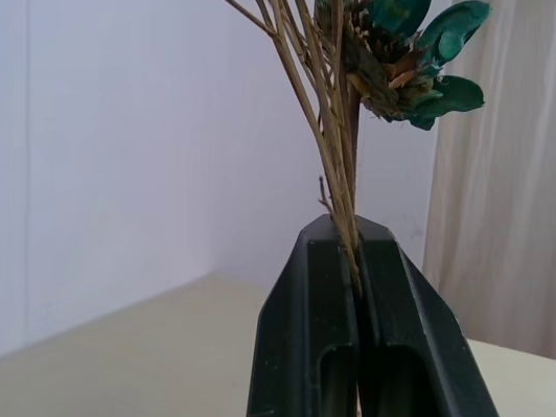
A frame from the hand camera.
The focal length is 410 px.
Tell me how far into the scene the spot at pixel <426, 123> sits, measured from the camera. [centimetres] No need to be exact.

10 cm.

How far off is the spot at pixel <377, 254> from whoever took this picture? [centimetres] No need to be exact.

7 cm.

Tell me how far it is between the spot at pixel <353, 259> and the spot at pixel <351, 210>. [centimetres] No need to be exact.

1 cm.

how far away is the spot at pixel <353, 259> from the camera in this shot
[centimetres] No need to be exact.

7 cm.

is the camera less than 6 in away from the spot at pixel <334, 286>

Yes.

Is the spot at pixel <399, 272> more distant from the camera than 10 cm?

No.

